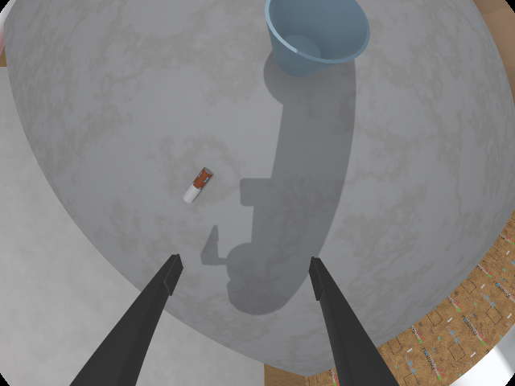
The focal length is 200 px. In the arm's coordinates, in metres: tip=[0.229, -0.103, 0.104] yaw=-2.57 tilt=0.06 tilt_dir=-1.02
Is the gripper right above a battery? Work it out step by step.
Battery: pixel (197, 185)
Going straight down, the gripper lands at: (251, 196)
Gap right in the picture ≈ -0.066 m
Gap up in the picture ≈ 0.020 m
Picture right, in the arm's axes = (cos(yaw), sin(yaw)) = (cos(-2.57), sin(-2.57)) = (-0.841, -0.541)
Picture up, in the arm's axes = (-sin(yaw), cos(yaw)) = (0.541, -0.841)
Move = gap right · picture right + gap up · picture up = -0.066 · (-0.841, -0.541) + 0.020 · (0.541, -0.841) = (0.066, 0.019) m
New position = tip + move = (0.229, -0.103) + (0.066, 0.019) = (0.295, -0.084) m
Length of the move = √(0.066² + 0.019²) = 0.069 m
Lined up (within 0.02 m)? 0.069 ≥ 0.02, so no
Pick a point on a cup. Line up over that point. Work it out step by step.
Cup: pixel (315, 34)
Going straight down, the gripper lands at: (251, 196)
Gap right in the picture ≈ 0.075 m
Gap up in the picture ≈ 0.205 m
Picture right, in the arm's axes = (cos(yaw), sin(yaw)) = (cos(-2.57), sin(-2.57)) = (-0.841, -0.541)
Picture up, in the arm's axes = (-sin(yaw), cos(yaw)) = (0.541, -0.841)
Move = gap right · picture right + gap up · picture up = 0.075 · (-0.841, -0.541) + 0.205 · (0.541, -0.841) = (0.048, -0.213) m
New position = tip + move = (0.229, -0.103) + (0.048, -0.213) = (0.277, -0.316) m
Length of the move = √(0.048² + (-0.213)²) = 0.218 m
Already lined up (within 0.02 m)? 0.218 ≥ 0.02, so no
